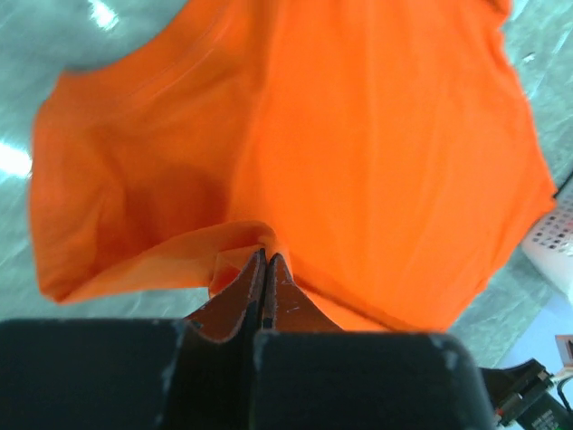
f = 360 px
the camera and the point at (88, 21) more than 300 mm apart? no
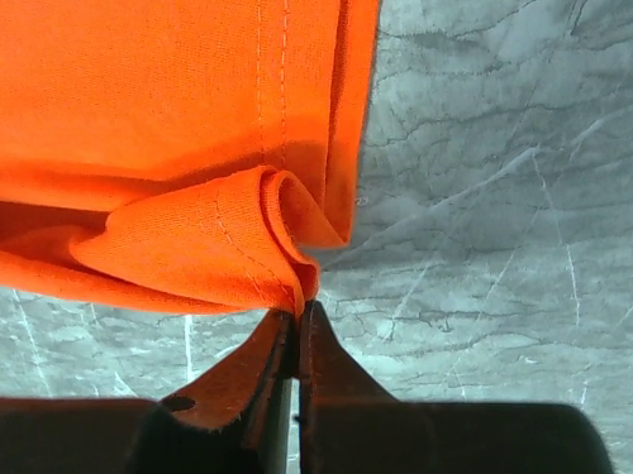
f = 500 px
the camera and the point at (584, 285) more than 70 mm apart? yes
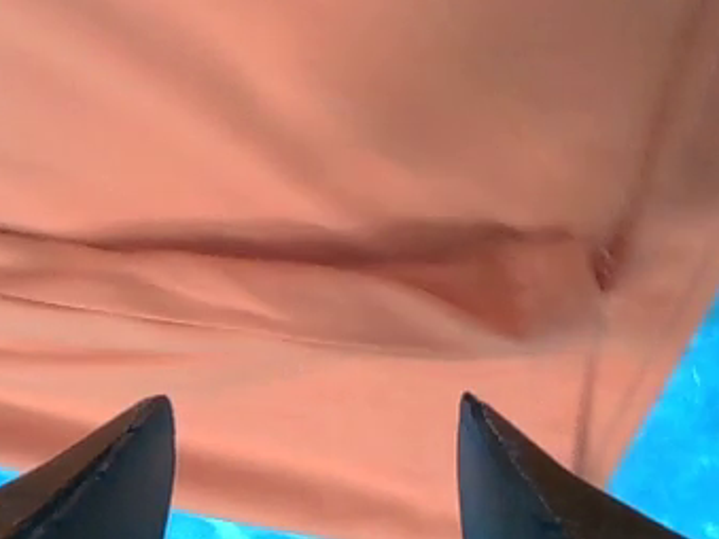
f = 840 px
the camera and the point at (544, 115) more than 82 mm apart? yes
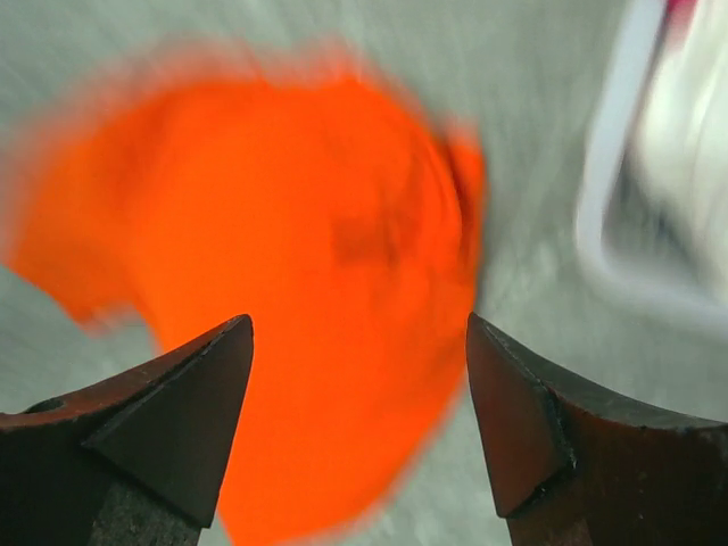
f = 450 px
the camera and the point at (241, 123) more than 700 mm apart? no
